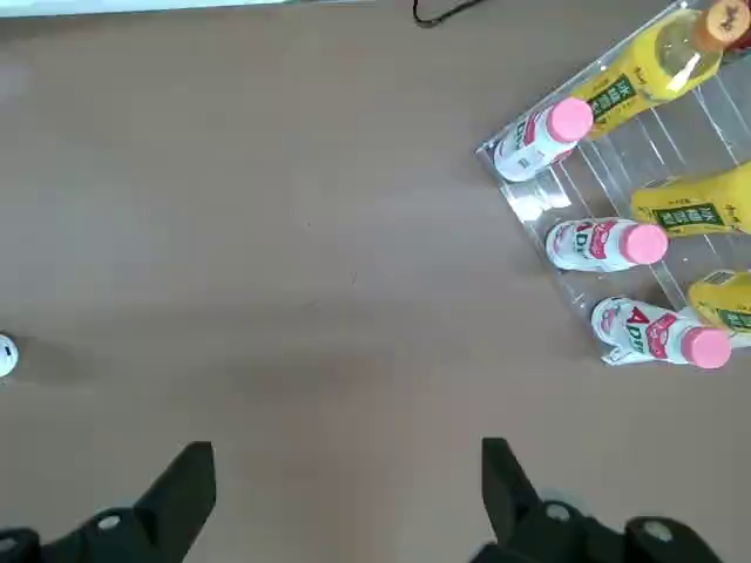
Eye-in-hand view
- tool-frame move to the pink cap near [569, 117] (cm; count right and up and forward as positive): (18.5, 17.6, 28.4)
- the bottle near [546, 135] forward distance from tips along the tool axis (cm): 30.6
- the bottle near [546, 135] horizontal side vs hand: right
